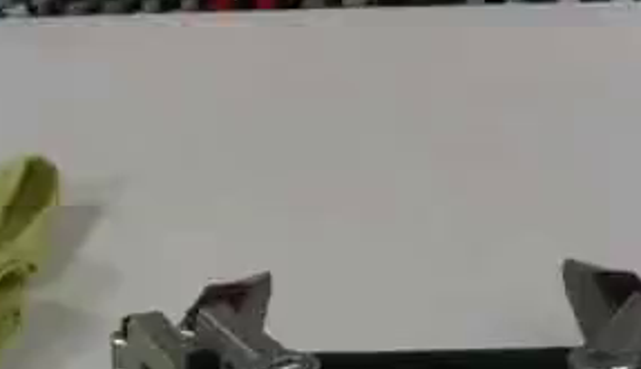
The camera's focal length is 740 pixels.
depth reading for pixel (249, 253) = 38.2 centimetres.
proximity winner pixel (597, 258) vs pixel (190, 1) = Pixel (597, 258).
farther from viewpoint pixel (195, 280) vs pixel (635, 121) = Pixel (635, 121).
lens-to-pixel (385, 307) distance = 33.7 centimetres.
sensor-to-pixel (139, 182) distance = 44.9 centimetres.
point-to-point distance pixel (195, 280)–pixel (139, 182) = 10.3 centimetres.
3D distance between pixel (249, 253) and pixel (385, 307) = 8.2 centimetres.
